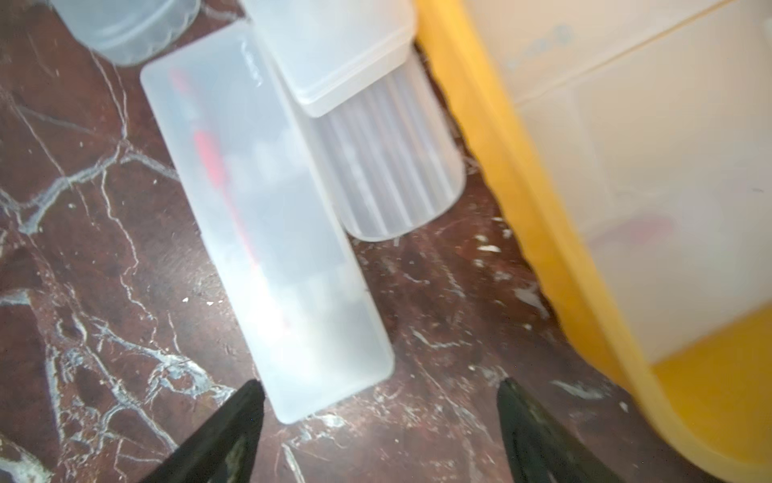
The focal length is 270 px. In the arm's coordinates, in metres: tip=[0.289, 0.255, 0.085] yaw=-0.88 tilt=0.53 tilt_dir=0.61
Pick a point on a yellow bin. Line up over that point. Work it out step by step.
Yellow bin: pixel (690, 359)
Where the gripper would land: (376, 346)
Gap right in the image ~ 0.154 m
Gap up in the image ~ -0.002 m
Image right, in the arm's axes = (cos(yaw), sin(yaw)) = (cos(-0.88), sin(-0.88)) = (0.637, -0.771)
Image up, in the arm's axes = (-sin(yaw), cos(yaw)) = (0.771, 0.637)
Move = gap right * image right + gap up * image up = 0.154 * (0.637, -0.771) + (-0.002) * (0.771, 0.637) = (0.097, -0.120) m
New position = tip + move = (0.289, 0.255) + (0.097, -0.120) = (0.386, 0.135) m
Distance to move = sqrt(0.097**2 + (-0.120)**2) = 0.154 m
Lined up before the move (within 0.02 m)? 0.154 >= 0.02, so no
